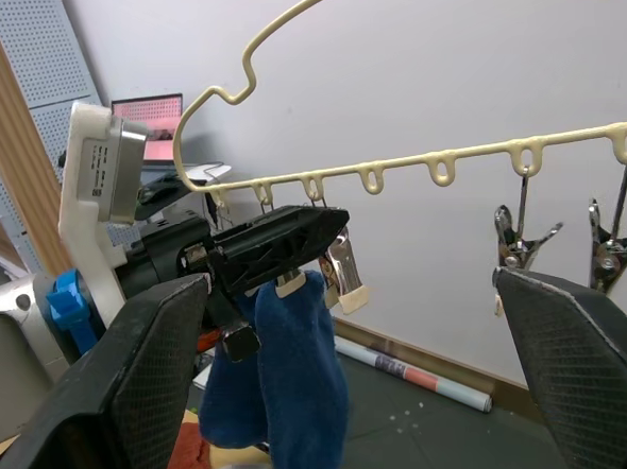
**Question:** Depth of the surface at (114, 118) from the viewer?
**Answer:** Approximately 15.7 cm.

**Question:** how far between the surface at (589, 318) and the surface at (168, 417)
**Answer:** Approximately 7.7 cm.

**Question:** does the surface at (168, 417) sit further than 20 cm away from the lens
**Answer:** No.

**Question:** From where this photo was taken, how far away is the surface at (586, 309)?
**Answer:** Approximately 7.2 cm.

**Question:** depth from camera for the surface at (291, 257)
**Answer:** Approximately 20.5 cm.

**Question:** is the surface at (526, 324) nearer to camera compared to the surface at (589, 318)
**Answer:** No.

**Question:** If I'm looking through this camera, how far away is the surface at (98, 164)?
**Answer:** Approximately 15.6 cm.

